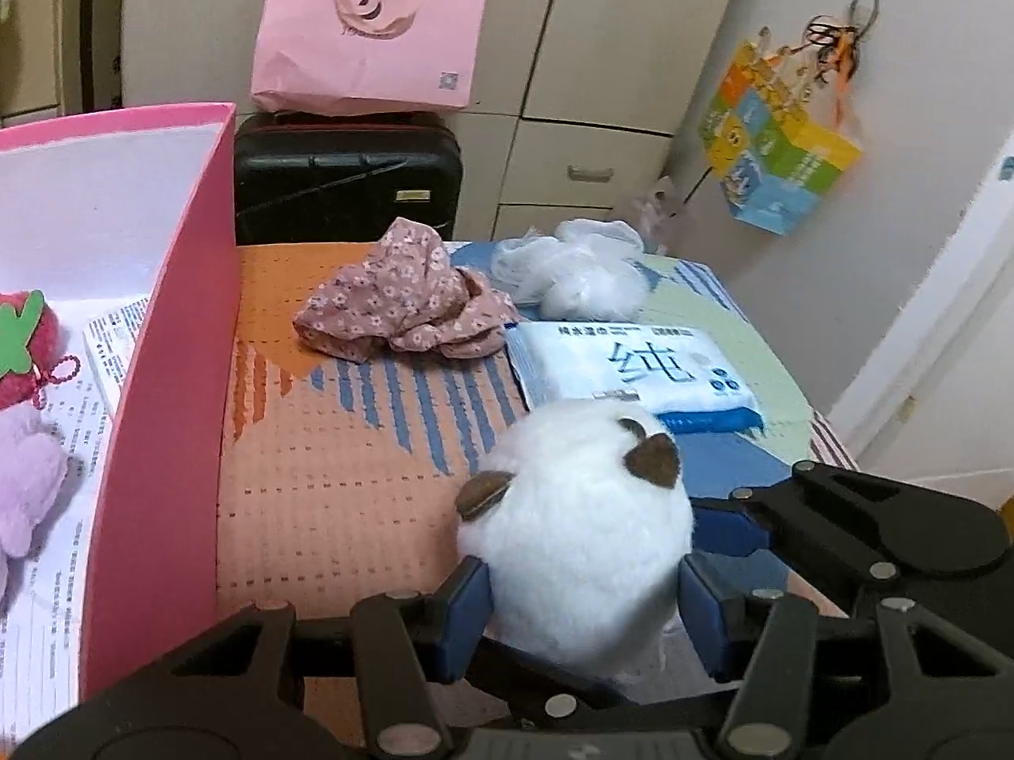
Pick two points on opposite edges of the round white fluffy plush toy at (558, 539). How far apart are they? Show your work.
Real size: about 6.3 cm
Edges: (457, 543), (692, 536)
Size in the image = sqrt((692 - 457)^2 + (543 - 536)^2) = 235 px
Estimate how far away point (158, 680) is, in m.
0.060
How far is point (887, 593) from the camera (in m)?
0.135
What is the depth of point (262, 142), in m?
0.670
